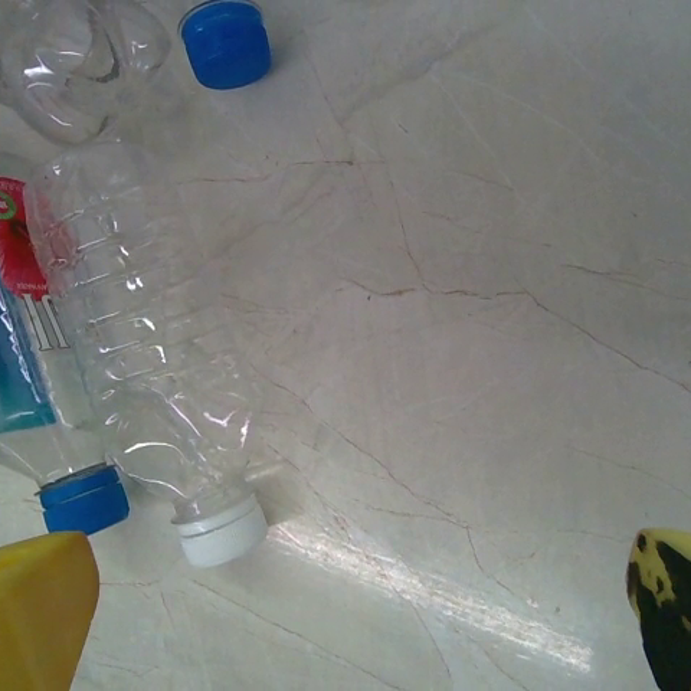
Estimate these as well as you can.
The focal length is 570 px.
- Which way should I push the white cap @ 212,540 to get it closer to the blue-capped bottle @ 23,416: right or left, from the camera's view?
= left
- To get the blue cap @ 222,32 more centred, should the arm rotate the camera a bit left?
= yes
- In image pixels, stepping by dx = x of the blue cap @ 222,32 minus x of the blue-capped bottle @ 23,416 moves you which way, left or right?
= right
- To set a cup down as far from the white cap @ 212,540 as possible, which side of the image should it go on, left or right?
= right
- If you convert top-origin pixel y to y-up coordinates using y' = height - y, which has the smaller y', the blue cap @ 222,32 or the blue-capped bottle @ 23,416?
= the blue-capped bottle
